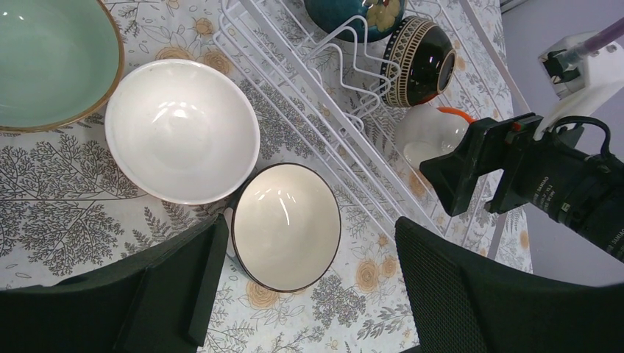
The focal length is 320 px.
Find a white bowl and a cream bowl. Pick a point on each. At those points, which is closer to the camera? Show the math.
White bowl: pixel (181, 129), depth ≈ 28.9 cm
Cream bowl: pixel (286, 224), depth ≈ 34.8 cm
Compare the depths: 28.9 < 34.8
Closer: white bowl
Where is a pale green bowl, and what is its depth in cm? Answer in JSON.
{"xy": [51, 62], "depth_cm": 24.7}
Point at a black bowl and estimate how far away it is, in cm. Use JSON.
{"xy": [421, 53], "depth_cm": 35.5}
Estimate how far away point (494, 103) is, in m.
0.68
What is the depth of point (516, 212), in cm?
67.1
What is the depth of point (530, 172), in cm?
26.7
